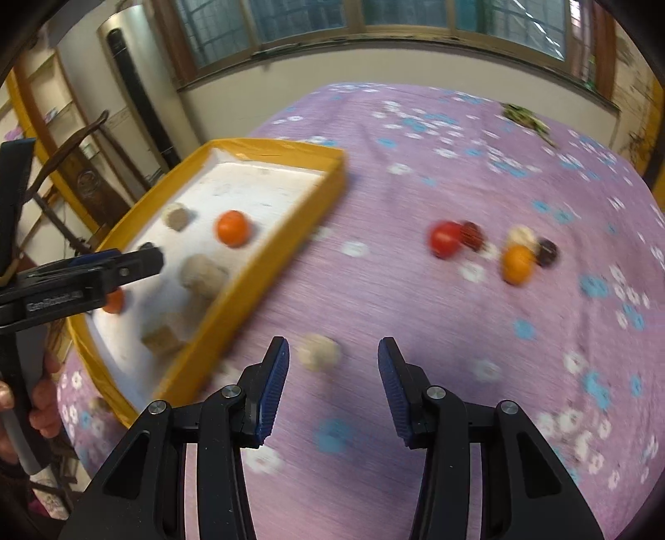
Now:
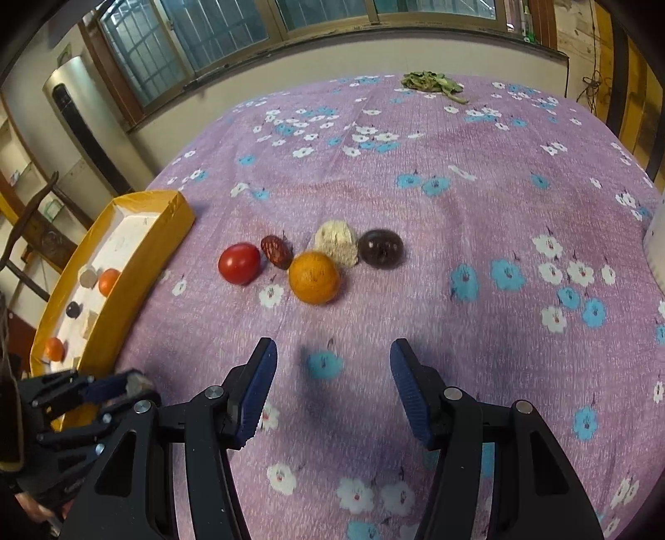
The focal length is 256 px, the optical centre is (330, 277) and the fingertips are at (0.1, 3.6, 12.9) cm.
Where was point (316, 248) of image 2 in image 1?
[519, 243]
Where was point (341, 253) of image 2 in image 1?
[534, 250]
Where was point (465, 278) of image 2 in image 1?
[591, 283]
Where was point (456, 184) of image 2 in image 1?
[573, 219]
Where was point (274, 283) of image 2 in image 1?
[472, 262]
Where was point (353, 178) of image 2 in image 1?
[505, 192]
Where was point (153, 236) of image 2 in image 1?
[323, 189]
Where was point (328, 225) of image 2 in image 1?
[522, 228]
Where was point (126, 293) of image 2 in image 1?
[282, 242]
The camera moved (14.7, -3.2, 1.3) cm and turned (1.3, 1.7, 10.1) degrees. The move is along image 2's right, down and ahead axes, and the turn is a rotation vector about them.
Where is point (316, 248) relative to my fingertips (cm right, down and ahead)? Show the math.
Same point in image 1: (519, 243)
Lens distortion: too large to triangulate
Estimated depth: about 15.6 cm
Right of the camera = (x - centre x) * depth / focal length = (316 - 330) * 15.6 / 256 = -0.9 cm
Down from the camera = (y - centre y) * depth / focal length = (248 - 277) * 15.6 / 256 = -1.8 cm
From the fingertips = (right, down, depth) - fingertips = (-0.9, -1.8, 15.6) - (0.1, 3.6, 12.9) = (-1.0, -5.4, 2.7) cm
Between the fingers? no
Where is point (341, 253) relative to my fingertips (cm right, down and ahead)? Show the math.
Same point in image 1: (534, 250)
Lens distortion: too large to triangulate
Estimated depth: about 15.7 cm
Right of the camera = (x - centre x) * depth / focal length = (341 - 330) * 15.7 / 256 = 0.7 cm
Down from the camera = (y - centre y) * depth / focal length = (253 - 277) * 15.7 / 256 = -1.5 cm
From the fingertips = (right, down, depth) - fingertips = (0.7, -1.5, 15.7) - (0.1, 3.6, 12.9) = (0.6, -5.1, 2.8) cm
Between the fingers? no
